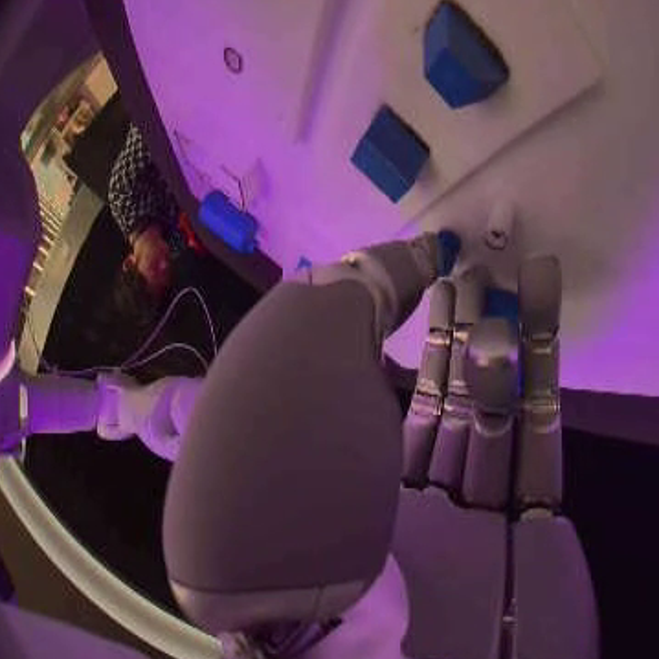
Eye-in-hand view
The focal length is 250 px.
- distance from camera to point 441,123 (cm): 6.6
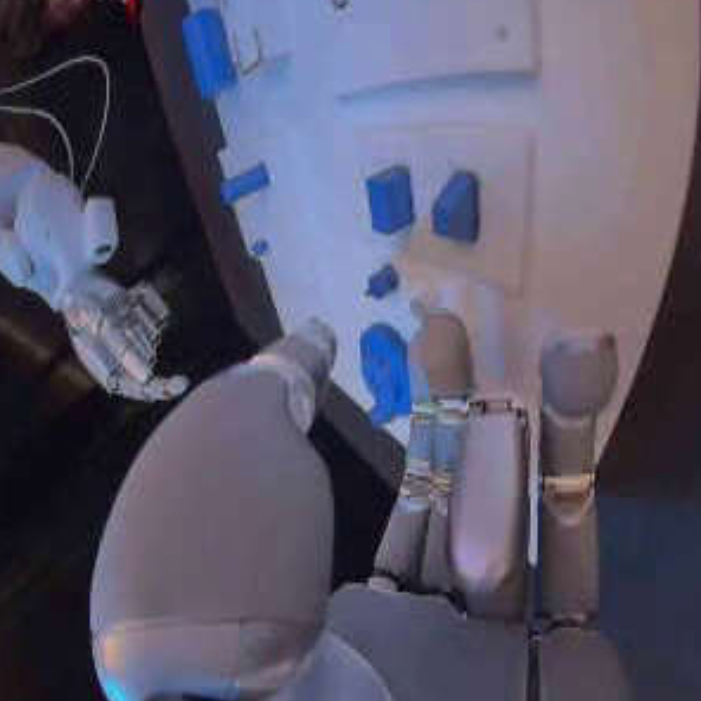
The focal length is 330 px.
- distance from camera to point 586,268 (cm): 9.9
